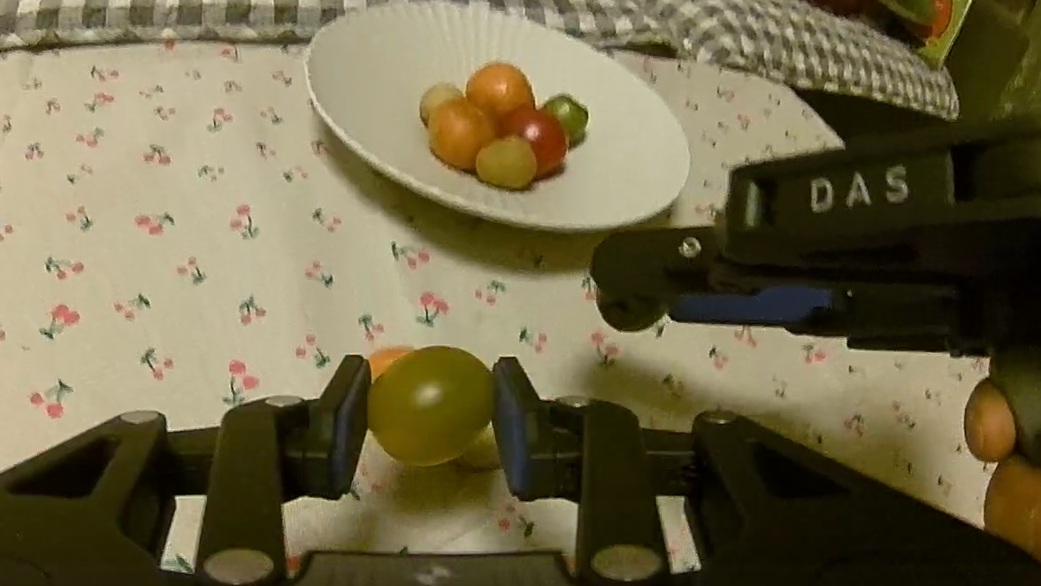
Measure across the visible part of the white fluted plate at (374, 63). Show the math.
Physical span ~ 20.6 cm
Edges: (307, 52), (686, 179)
Span in the image = sqrt((686 - 307)**2 + (179 - 52)**2) = 400 px
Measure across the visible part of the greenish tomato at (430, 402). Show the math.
Physical span ~ 2.8 cm
Edges: (430, 347), (430, 466)
Span in the image = 466 - 347 = 119 px
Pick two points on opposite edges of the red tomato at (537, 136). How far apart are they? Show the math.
Physical span ~ 3.7 cm
Edges: (514, 110), (561, 163)
Span in the image = sqrt((561 - 514)**2 + (163 - 110)**2) = 71 px
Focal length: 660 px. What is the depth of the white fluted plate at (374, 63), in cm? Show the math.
Distance = focal length * physical span / span in the image = 660 * 20.6 / 400 = 34.0 cm
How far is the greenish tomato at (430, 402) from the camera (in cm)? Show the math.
Distance = focal length * physical span / span in the image = 660 * 2.8 / 119 = 15.5 cm
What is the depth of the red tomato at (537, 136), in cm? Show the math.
Distance = focal length * physical span / span in the image = 660 * 3.7 / 71 = 34.4 cm
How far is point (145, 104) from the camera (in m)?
0.331
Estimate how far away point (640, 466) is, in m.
0.082
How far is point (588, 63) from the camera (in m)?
0.406
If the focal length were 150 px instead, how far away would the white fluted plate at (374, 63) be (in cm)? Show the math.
Distance = focal length * physical span / span in the image = 150 * 20.6 / 400 = 7.7 cm
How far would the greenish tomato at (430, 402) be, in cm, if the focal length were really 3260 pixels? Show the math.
Distance = focal length * physical span / span in the image = 3260 * 2.8 / 119 = 76.7 cm
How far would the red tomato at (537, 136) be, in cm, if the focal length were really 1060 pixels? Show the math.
Distance = focal length * physical span / span in the image = 1060 * 3.7 / 71 = 55.2 cm
